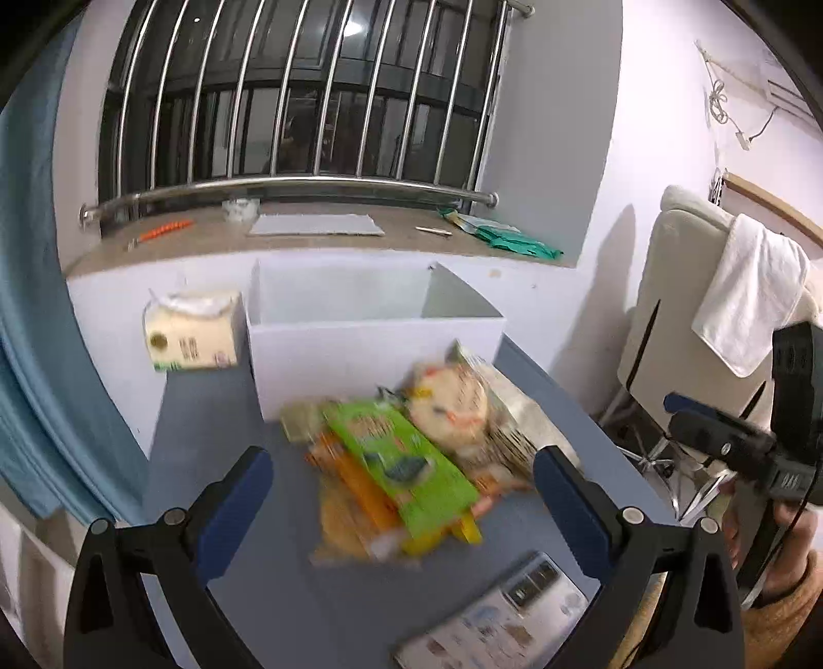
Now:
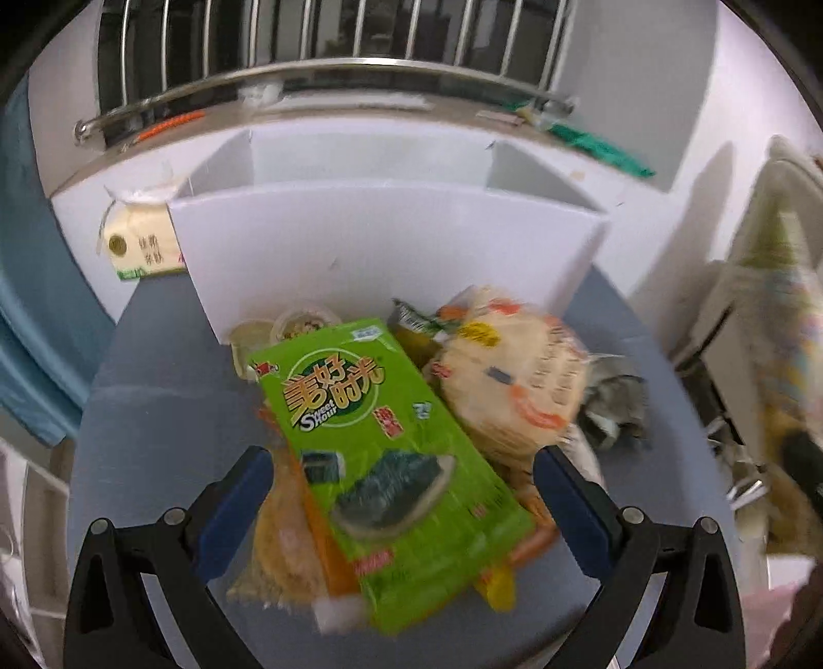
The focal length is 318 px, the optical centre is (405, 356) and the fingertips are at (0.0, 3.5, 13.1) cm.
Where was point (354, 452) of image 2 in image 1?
[387, 456]
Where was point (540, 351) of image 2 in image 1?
[457, 388]
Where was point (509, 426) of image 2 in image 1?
[452, 436]
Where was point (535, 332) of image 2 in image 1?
[451, 379]
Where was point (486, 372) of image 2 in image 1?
[432, 410]
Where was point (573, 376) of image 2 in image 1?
[478, 393]
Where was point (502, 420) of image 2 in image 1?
[447, 431]
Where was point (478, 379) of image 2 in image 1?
[430, 415]
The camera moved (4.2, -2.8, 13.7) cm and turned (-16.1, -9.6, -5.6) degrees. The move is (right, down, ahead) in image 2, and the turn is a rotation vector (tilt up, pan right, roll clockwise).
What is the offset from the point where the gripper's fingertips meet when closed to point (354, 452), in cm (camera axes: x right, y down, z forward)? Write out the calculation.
Same point in image 1: (387, 456)
Lens distortion: small
Without the rotation = (387, 456) rotated by (16.1, 9.6, 5.6) degrees = (435, 364)
Parallax in y = 364 - 452 = -88 px
Pixels from centre = 364 - 356 = 8 px
Depth = (focal length * move down - pixels from centre * move ahead) / parallax = (318 * (-2.8) - 8 * 13.7) / (-88) = (-890.4 - 109.6) / (-88) = -1000 / (-88) = 11.4 cm
Right of the camera ≈ -1.9 cm
Down from the camera ≈ 3.6 cm
From the fingertips = (right, down, depth) - fingertips = (-1.9, 3.6, 11.4) - (0.0, 3.5, 13.1) = (-1.9, 0.1, -1.7) cm
Between the fingers? yes
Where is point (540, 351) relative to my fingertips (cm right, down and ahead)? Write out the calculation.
Same point in image 1: (457, 388)
Lens distortion: too large to triangulate
Depth by eye ≈ 13.6 cm
Right of the camera ≈ 6.2 cm
Down from the camera ≈ -0.2 cm
From the fingertips = (right, down, depth) - fingertips = (6.2, -0.2, 13.6) - (0.0, 3.5, 13.1) = (6.2, -3.7, 0.5) cm
Between the fingers? no
